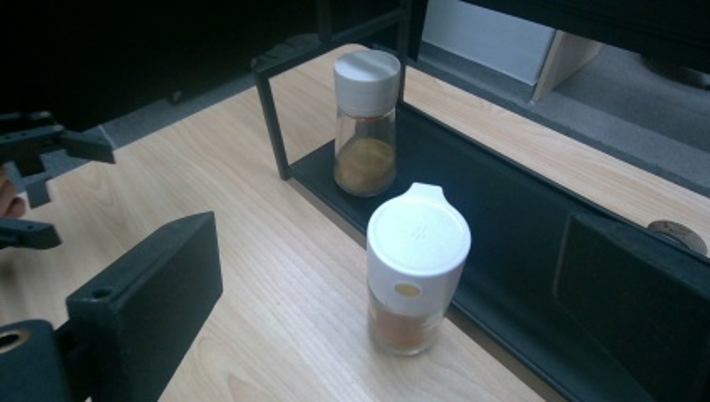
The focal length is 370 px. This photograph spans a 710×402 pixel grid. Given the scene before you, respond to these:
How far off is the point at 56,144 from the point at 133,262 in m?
0.388

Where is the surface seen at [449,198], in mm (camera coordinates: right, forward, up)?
(110, 421, 3)

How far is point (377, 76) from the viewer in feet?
1.066

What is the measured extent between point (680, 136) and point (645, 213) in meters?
1.573

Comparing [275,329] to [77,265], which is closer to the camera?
[275,329]

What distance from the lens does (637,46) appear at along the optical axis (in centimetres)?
28.8

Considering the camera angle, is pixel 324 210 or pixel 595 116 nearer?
pixel 324 210

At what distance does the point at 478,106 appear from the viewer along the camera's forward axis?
567mm

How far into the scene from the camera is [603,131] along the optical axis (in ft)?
5.196

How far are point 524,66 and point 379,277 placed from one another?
5.770 feet

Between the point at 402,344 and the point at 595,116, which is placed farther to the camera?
the point at 595,116

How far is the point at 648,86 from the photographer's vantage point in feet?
5.939

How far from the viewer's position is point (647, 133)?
1561mm

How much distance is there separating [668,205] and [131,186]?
661 millimetres

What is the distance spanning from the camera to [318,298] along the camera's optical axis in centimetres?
35.2

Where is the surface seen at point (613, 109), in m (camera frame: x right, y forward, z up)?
(1.212, 1.690, 0.428)

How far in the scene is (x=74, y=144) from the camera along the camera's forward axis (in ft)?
1.171

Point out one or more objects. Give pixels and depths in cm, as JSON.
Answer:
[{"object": "jar", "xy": [414, 268], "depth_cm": 21.9}]
